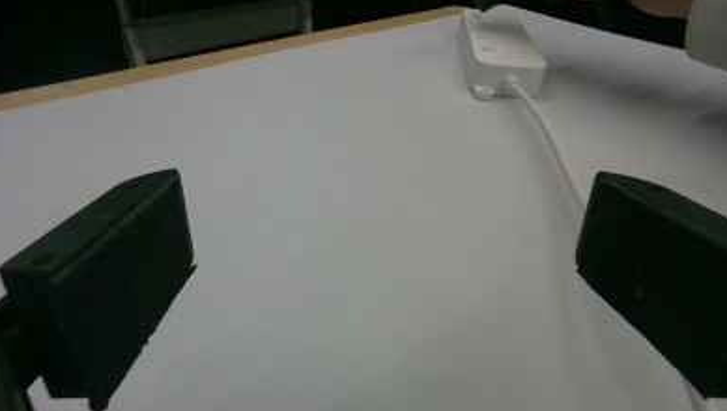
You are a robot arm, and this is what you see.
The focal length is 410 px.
[request] Checking: how far is the spot at (643, 383) from my camera right now (inches)? A rough figure will do. Don't use digits.
[reply] seven inches
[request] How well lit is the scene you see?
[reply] Rather dim, with a dark background.
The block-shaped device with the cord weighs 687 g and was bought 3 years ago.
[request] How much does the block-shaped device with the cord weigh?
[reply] 687 g
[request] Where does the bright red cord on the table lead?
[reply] The cord is white, not red; it leads to a block-shaped device.
[request] Depth-wise, which is further back, the spot at (348, 241) or the strip at (499, 49)?
[reply] the strip at (499, 49)
[request] How far off is the spot at (531, 221) from whoever took this picture (inches)? A rough figure will do. Don't use digits.
[reply] ten inches
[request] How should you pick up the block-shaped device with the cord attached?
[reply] Grip its body, don't pull the cord.
[request] Estimate depth: the spot at (131, 2). Give it in inches. A rough figure will do. Don't use digits.
[reply] fifty-nine inches
